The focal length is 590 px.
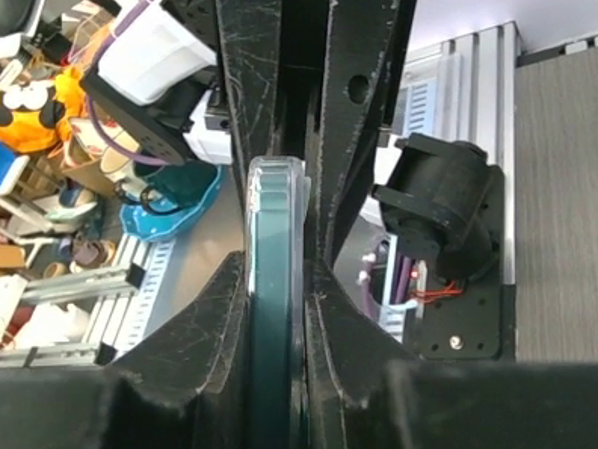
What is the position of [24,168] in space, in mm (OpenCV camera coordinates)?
(-1222, -249, 2593)

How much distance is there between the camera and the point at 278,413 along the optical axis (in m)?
0.10

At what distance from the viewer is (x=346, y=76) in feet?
0.60

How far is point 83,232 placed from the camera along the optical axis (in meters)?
2.43

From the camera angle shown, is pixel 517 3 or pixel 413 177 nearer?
pixel 413 177

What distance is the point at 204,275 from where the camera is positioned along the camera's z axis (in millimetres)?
753

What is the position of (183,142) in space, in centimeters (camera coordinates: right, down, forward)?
(-10.6, -7.5, 53.7)

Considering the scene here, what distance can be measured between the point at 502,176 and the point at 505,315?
0.14 metres

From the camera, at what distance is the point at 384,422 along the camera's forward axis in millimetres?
40

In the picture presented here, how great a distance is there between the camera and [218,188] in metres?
0.82

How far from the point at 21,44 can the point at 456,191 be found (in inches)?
16.89

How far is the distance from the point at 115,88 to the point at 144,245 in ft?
1.31

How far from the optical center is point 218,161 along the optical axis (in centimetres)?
55.8

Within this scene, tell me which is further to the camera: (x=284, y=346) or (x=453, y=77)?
(x=453, y=77)

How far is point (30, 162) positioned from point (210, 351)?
9.187ft

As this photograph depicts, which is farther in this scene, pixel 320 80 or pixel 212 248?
pixel 212 248

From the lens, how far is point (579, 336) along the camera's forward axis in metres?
0.47

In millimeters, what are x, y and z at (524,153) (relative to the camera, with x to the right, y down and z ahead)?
(224, -71, 587)

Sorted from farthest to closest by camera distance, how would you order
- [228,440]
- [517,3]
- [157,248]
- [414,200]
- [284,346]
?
1. [157,248]
2. [517,3]
3. [414,200]
4. [284,346]
5. [228,440]

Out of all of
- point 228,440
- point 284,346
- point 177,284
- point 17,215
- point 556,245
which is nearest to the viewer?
point 228,440

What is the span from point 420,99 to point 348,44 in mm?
550

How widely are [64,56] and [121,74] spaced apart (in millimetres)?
2879

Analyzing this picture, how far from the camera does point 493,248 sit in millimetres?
533
